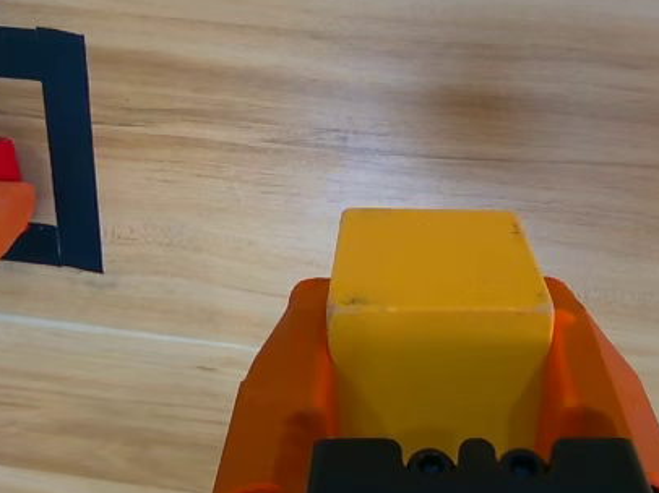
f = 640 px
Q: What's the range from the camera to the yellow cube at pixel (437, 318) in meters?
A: about 0.110m
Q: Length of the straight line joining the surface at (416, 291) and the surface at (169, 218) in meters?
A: about 0.189m
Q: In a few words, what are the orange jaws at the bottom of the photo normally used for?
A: Gripping and holding objects
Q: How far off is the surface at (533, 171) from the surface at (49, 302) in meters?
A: about 0.227m
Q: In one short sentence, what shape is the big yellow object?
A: The big yellow object is shaped like a cube.
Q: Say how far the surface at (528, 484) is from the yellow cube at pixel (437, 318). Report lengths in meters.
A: about 0.041m
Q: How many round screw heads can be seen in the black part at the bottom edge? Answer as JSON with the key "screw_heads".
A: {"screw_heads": 2}
